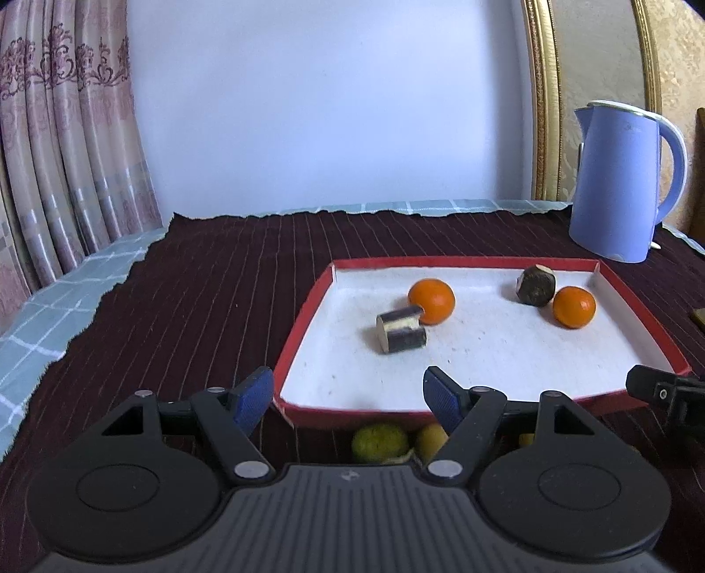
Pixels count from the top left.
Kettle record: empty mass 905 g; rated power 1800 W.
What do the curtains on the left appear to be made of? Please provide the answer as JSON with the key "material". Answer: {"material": "fabric"}
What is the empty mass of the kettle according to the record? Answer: The empty mass of the kettle is 905 g.
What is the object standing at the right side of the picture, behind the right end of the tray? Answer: It is a blue electric kettle.
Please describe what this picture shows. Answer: The picture shows a robotic gripper in front of a red-rimmed tray with a white interior holding two orange round objects and two dark and pale objects, on a table covered with a dark striped cloth, with a blue kettle to the right and a curtain to the left.
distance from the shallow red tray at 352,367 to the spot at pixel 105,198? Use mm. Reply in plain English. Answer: The real-world distance between the shallow red tray at 352,367 and the spot at pixel 105,198 is approximately 1062 mm.
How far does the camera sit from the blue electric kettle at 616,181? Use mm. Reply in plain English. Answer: From the lens, the blue electric kettle at 616,181 is about 331 mm away.
